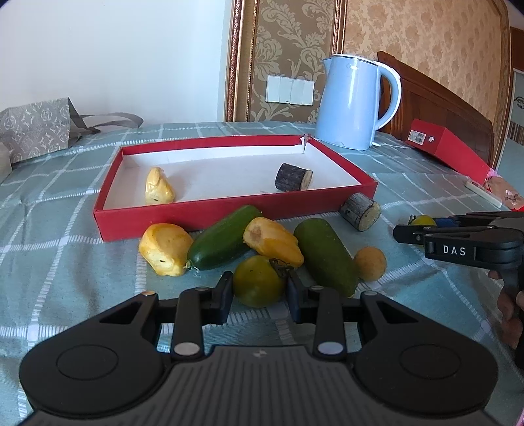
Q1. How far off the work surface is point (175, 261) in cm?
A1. 1.6 centimeters

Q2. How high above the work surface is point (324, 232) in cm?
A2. 2.9 centimeters

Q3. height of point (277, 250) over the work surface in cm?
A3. 3.1 centimeters

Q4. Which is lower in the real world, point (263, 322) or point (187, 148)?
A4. point (263, 322)

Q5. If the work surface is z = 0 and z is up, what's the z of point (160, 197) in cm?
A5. 1.8 centimeters

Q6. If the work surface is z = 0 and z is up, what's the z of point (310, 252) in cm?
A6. 2.0 centimeters

